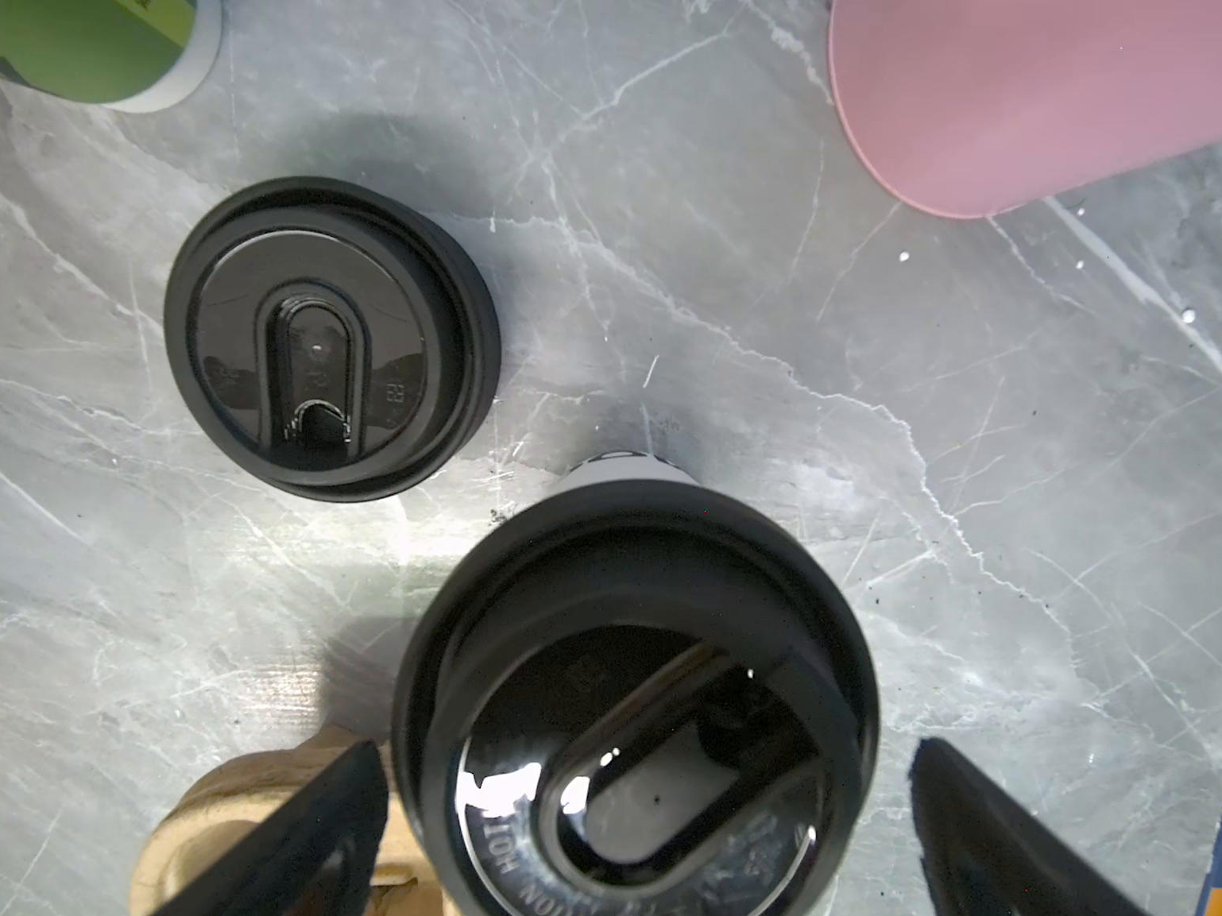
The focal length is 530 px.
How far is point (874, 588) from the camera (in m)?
0.22
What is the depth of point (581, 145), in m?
0.18
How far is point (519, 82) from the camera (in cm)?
17.4
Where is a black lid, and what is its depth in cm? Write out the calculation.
Pixel: (329, 312)
Endpoints: (251, 472), (405, 208)
Apparent span = sqrt((405 - 251)^2 + (472 - 208)^2) = 306 px
Actual span: about 8.3 cm
Distance from the camera = focal length * actual span / apparent span = 530 * 8.3 / 306 = 14.4 cm
